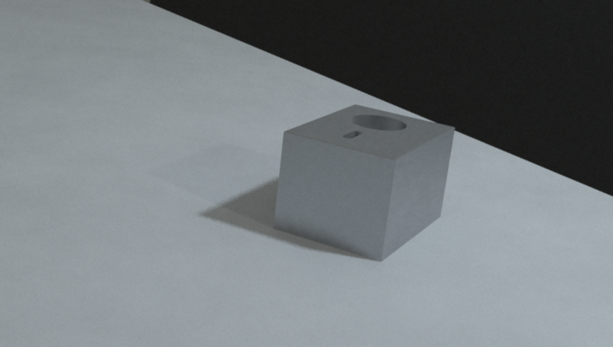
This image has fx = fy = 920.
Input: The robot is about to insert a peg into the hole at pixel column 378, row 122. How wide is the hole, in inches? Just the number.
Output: 1.0
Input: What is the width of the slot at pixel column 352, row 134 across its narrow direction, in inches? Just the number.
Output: 0.2
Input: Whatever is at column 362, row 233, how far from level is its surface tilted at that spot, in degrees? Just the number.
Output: 90
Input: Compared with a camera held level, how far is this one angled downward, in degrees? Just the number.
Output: 18
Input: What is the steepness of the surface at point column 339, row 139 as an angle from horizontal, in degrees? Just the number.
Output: 1
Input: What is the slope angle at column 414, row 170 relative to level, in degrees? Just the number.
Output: 90
